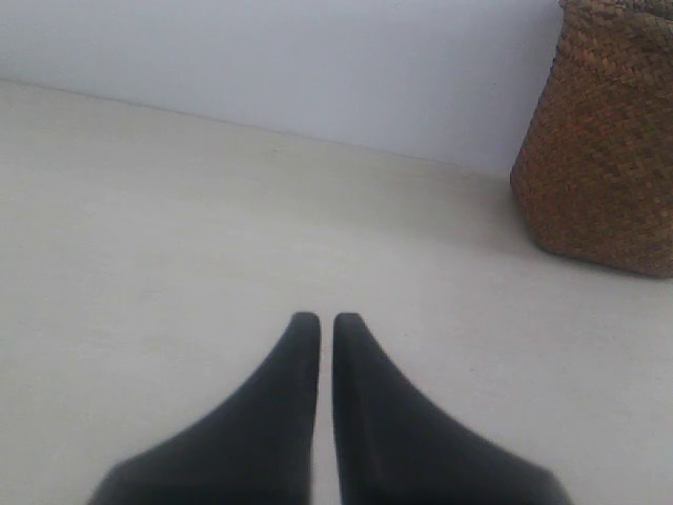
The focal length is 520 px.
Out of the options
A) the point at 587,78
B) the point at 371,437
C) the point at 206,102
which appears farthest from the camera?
the point at 206,102

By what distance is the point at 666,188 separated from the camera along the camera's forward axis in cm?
45.2

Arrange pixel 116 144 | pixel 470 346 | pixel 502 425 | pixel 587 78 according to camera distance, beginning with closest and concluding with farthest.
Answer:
1. pixel 502 425
2. pixel 470 346
3. pixel 587 78
4. pixel 116 144

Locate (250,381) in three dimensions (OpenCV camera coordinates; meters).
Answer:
(-0.013, 0.024, 0.081)

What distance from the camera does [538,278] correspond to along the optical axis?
49.9 centimetres

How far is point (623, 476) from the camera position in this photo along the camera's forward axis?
32.7 cm

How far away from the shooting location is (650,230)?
1.583ft

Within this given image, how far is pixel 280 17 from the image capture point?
0.606m

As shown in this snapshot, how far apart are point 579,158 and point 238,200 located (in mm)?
331

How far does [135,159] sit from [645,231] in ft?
1.690

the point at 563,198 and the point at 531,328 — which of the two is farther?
the point at 563,198

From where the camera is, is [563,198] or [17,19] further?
[17,19]

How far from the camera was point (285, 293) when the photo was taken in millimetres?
418

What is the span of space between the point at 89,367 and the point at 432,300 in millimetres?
265

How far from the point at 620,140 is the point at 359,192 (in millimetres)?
260

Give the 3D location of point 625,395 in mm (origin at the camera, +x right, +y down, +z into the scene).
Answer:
(215, 122, 386)

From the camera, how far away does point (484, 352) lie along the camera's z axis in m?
0.398

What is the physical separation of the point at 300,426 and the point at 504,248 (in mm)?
499

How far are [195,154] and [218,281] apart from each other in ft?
0.752

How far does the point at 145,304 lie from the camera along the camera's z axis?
38.2 cm

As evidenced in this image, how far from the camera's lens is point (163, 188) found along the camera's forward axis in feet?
1.709

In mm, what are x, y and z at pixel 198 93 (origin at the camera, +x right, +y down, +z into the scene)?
(-175, -175, 669)

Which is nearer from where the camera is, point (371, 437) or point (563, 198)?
point (371, 437)
